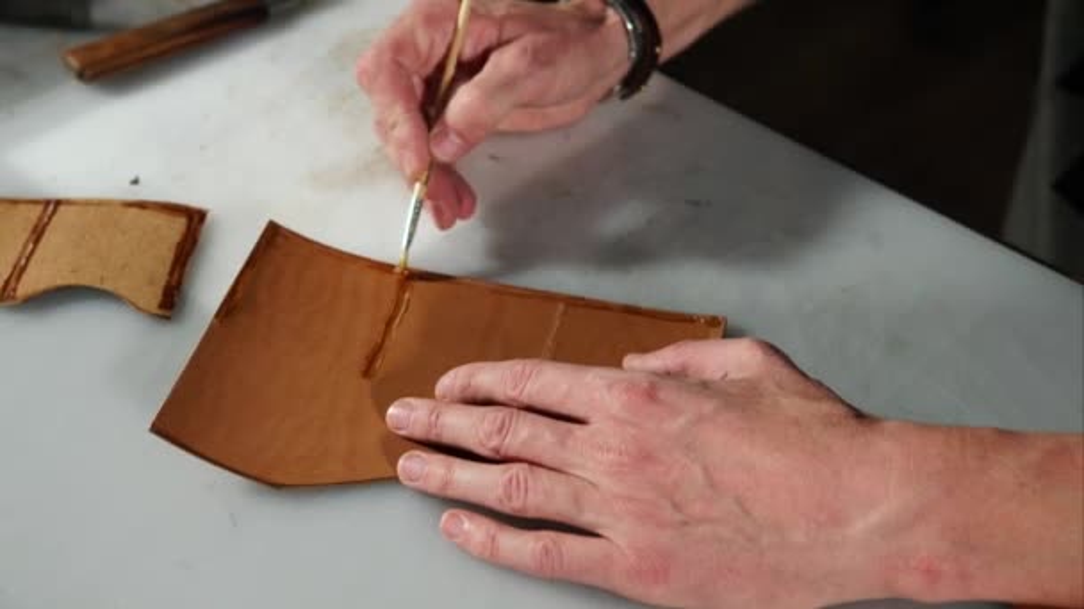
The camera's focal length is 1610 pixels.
- the brown leather piece @ column 366, row 357 span (m): 0.23
